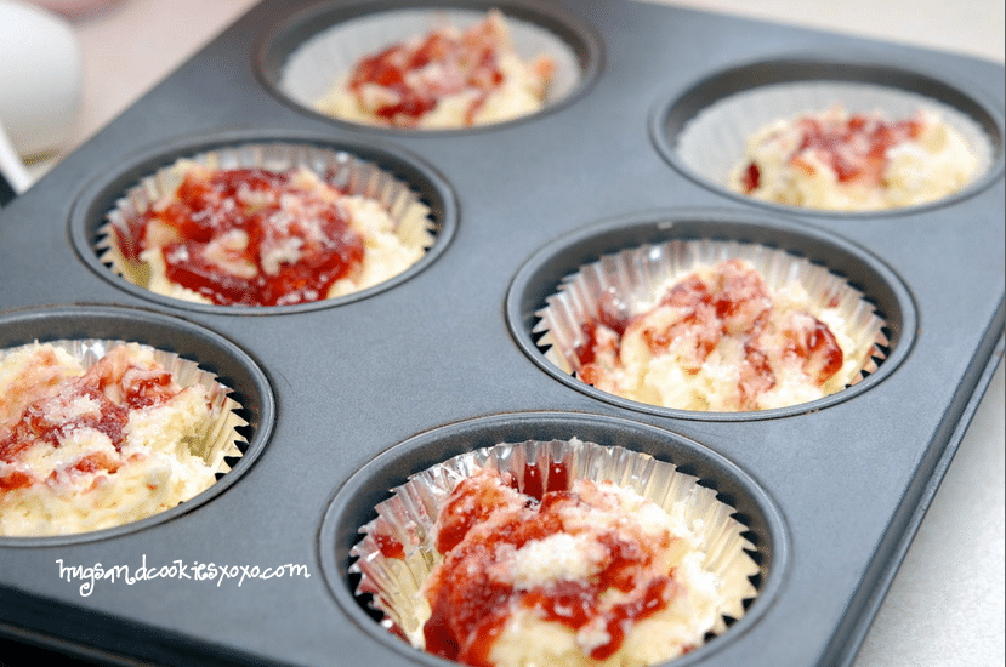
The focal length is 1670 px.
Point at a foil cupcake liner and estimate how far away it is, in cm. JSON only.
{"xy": [513, 460], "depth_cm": 26.1}
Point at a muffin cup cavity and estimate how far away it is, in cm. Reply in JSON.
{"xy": [671, 258], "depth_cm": 31.2}
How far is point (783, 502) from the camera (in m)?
0.247
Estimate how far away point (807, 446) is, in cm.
25.7
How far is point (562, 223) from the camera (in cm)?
31.1
